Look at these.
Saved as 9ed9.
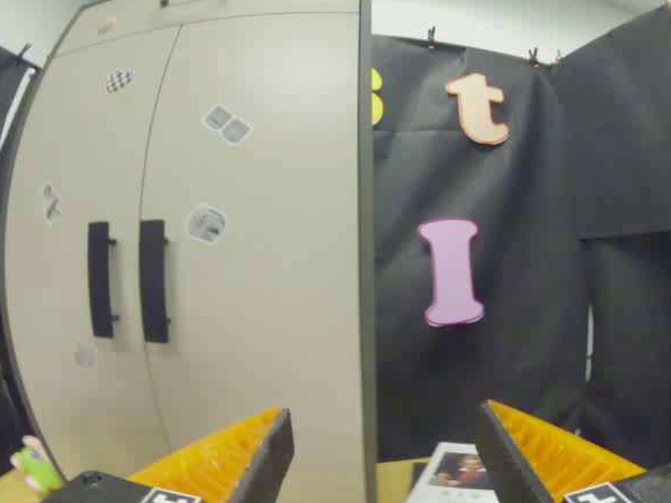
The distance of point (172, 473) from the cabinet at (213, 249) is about 0.329 m.
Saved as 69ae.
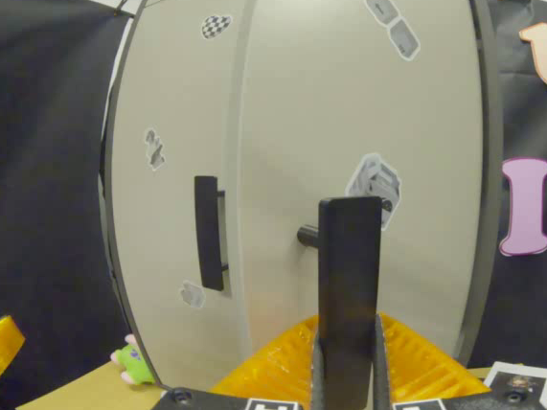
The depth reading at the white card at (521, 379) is 0.404 m.
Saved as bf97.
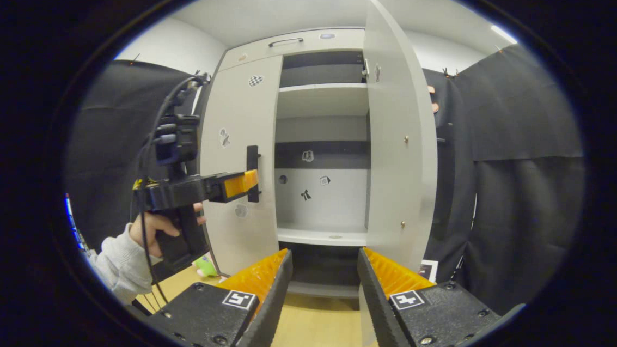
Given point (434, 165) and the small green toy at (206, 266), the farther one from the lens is the small green toy at (206, 266).
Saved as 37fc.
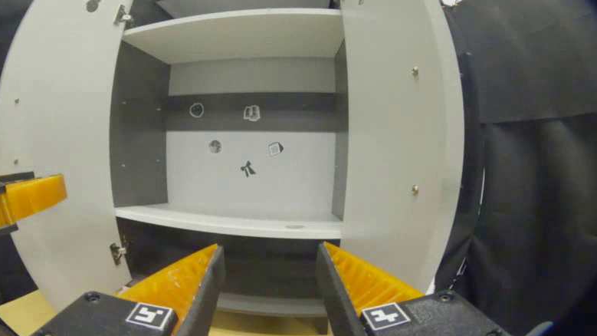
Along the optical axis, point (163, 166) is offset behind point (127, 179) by 0.183 m.
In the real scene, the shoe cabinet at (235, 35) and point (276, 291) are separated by 0.671 m, point to point.
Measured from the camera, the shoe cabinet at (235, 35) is 0.465 m away.
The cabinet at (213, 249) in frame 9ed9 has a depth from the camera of 0.395 m.
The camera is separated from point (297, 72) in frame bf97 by 0.551 m.
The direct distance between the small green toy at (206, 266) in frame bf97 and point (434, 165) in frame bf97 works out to 0.868 m.
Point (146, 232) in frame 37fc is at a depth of 0.544 m.
